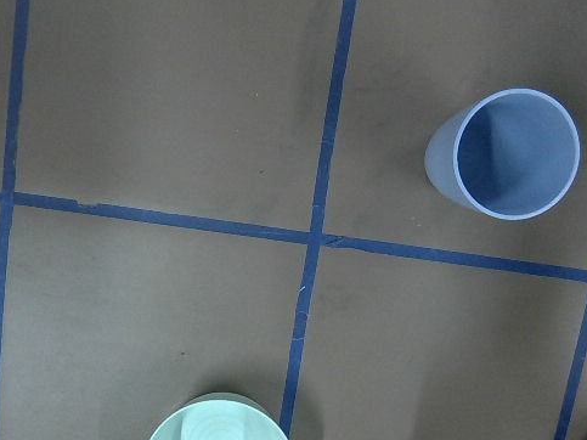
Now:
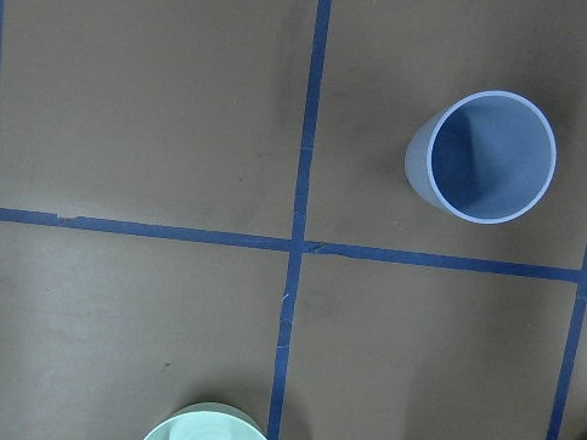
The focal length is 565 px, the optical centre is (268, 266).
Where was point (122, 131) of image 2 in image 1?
[145, 120]
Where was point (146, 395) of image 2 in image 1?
[160, 384]
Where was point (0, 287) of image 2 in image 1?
[18, 272]
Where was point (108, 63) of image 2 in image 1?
[133, 52]
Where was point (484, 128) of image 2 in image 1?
[505, 126]
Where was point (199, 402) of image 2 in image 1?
[213, 392]
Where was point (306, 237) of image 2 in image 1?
[325, 230]
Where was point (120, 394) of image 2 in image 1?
[134, 382]
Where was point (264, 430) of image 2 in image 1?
[277, 421]
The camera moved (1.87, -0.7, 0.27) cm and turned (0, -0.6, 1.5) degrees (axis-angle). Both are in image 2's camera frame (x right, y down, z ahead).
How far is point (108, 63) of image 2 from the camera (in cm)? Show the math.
Same point in image 1: (133, 52)
Lens distortion: small
Corrected for the turn = (133, 52) rotated by (0, 0.6, -1.5) degrees = (134, 56)
Disparity in x = 134 − 108 = 26 px
Pixels from centre = 134 − 268 = -134 px
Depth = (focal length × move right − pixels from centre × move ahead) / disparity = (565 × 1.87 − (-134) × 0.27) / 26 = (1056.55 − (-36.18)) / 26 = 1092.73 / 26 = 42.0 cm
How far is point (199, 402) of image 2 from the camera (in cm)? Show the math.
Same point in image 1: (213, 392)
Lens distortion: small
Corrected for the turn = (213, 392) rotated by (0, 0.6, -1.5) degrees = (222, 393)
Disparity in x = 222 − 199 = 23 px
Pixels from centre = 222 − 268 = -46 px
Depth = (focal length × move right − pixels from centre × move ahead) / disparity = (565 × 1.87 − (-46) × 0.27) / 23 = (1056.55 − (-12.42)) / 23 = 1068.97 / 23 = 46.5 cm
